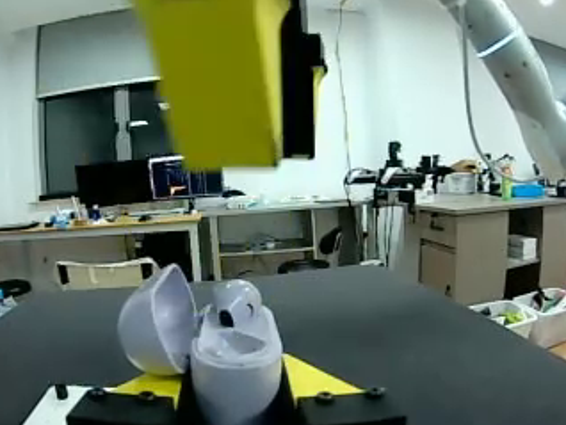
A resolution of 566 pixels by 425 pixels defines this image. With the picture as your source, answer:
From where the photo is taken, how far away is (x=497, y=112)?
3122mm

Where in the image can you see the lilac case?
[228,344]

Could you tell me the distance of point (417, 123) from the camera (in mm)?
2959

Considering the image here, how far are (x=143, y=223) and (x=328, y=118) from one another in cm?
175.6

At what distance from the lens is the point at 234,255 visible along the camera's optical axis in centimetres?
247.1

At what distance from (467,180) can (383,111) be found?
1.01 m

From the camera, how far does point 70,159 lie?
2.81m

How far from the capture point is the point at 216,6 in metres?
0.06

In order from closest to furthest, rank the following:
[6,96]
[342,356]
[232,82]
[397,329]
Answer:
[232,82], [342,356], [397,329], [6,96]

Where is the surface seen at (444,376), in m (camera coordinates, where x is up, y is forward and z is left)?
(-0.145, 0.294, -0.149)

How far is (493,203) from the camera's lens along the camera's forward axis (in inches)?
68.26

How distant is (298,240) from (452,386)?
8.139ft

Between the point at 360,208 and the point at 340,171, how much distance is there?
1.910 feet

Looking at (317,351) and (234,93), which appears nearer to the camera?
(234,93)

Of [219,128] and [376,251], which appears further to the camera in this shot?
[376,251]

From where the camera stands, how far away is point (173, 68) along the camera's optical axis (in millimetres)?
71

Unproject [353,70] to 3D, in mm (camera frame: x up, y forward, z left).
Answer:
(1239, 3090, -640)

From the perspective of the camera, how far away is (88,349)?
14.49 inches
